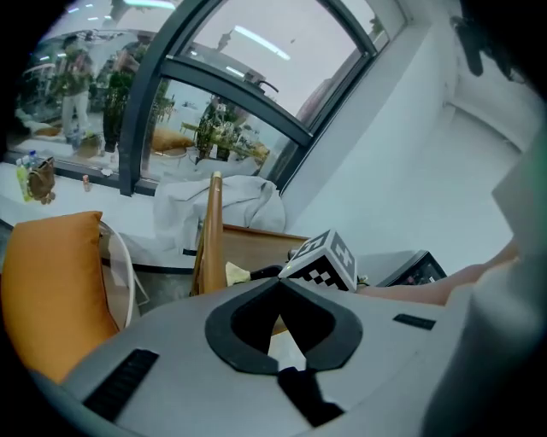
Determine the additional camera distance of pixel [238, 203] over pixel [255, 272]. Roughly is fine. Approximately 399 millimetres.
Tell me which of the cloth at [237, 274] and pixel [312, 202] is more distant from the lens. Pixel [312, 202] is the farther one.
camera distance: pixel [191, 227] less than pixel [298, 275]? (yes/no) no
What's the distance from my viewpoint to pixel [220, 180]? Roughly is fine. About 271 millimetres from the camera.
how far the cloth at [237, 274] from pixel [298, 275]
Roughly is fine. Approximately 132 millimetres.
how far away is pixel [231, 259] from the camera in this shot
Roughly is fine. I'd estimate 304 millimetres.
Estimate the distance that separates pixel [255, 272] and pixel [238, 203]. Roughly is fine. ~459 millimetres
